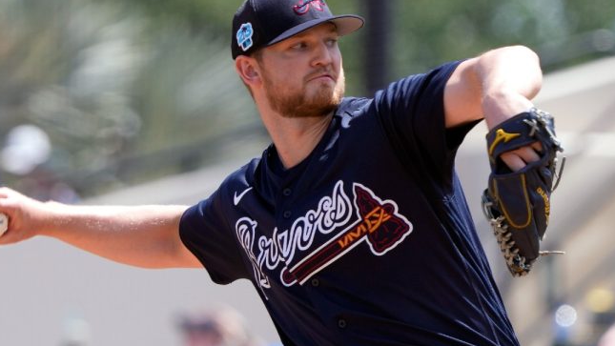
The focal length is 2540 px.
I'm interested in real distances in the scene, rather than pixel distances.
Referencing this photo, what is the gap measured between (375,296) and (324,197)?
38cm

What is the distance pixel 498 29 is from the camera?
231 feet

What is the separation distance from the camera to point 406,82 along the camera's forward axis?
24.2 ft

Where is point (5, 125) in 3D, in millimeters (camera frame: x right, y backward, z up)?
(-4541, -38139, 716)

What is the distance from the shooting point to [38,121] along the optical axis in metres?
39.5

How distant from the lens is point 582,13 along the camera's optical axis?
70717mm

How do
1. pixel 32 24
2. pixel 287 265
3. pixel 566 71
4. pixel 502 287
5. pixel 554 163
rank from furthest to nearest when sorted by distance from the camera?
1. pixel 32 24
2. pixel 566 71
3. pixel 502 287
4. pixel 287 265
5. pixel 554 163

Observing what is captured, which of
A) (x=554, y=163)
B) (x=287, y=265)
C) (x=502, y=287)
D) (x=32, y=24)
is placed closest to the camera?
(x=554, y=163)

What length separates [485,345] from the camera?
7412mm

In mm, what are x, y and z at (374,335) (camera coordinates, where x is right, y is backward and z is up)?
(195, -7419, -476)

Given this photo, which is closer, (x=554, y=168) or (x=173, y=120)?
(x=554, y=168)

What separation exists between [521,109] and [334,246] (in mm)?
1395

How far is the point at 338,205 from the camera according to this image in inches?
296

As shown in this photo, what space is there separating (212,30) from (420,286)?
1701 inches

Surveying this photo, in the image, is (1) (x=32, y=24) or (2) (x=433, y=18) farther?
(2) (x=433, y=18)

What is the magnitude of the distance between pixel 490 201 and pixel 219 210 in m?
2.43

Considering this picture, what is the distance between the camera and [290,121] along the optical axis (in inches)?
320

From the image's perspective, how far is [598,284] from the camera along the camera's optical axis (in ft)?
73.9

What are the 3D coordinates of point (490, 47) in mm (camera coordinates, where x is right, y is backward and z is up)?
(4951, -68707, 3404)

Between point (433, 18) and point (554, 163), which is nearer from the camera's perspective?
point (554, 163)

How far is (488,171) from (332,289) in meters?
13.0

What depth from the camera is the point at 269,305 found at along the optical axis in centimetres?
843

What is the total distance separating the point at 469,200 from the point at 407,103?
13.6m
